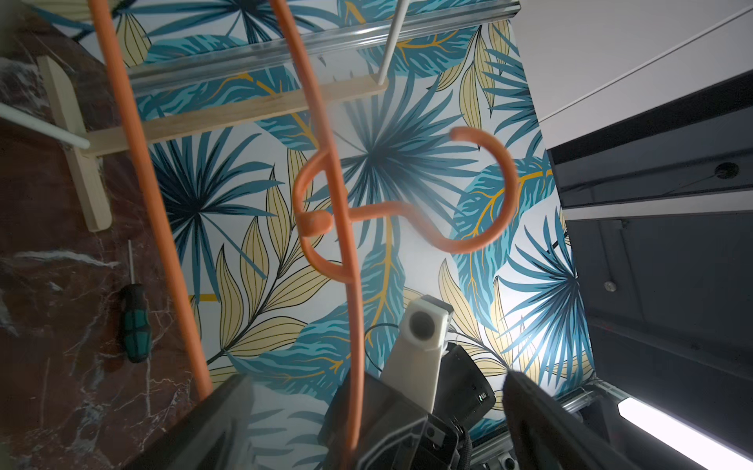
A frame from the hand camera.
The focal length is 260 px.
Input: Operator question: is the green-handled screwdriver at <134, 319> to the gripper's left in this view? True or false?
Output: true
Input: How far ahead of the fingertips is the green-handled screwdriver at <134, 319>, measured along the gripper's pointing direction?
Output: 20.9 centimeters along the approach axis.
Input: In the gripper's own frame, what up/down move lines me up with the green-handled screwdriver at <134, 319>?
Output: It's 17.1 centimeters down in the gripper's frame.
